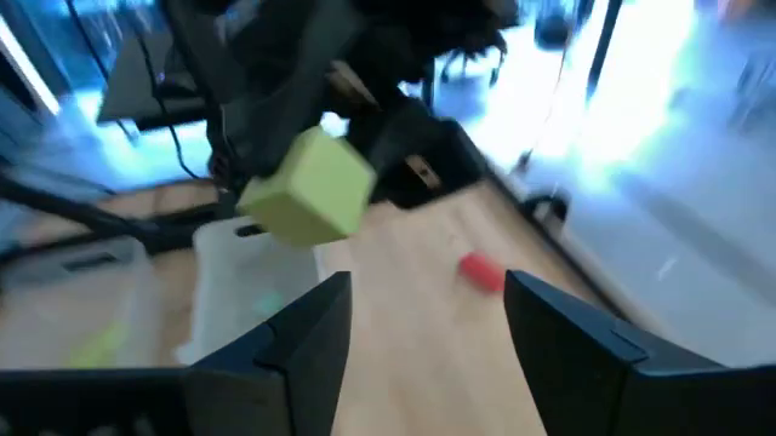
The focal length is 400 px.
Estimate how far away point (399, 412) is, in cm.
38.9
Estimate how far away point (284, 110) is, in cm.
14.4
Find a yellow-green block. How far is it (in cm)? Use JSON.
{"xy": [308, 204], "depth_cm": 12.6}
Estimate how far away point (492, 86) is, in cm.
314.6
